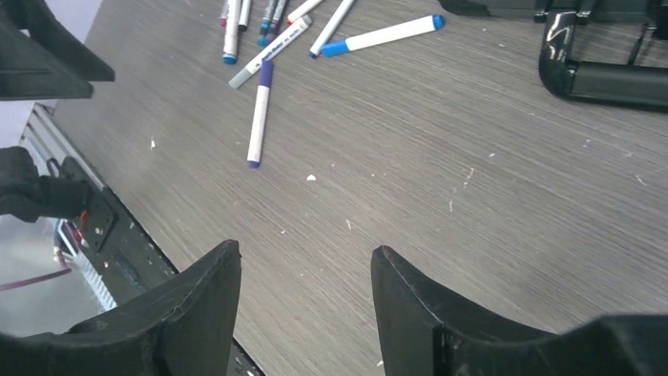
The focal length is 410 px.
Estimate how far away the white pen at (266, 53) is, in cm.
47.7
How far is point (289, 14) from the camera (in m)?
0.46
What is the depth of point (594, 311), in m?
0.27
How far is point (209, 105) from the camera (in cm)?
52.2
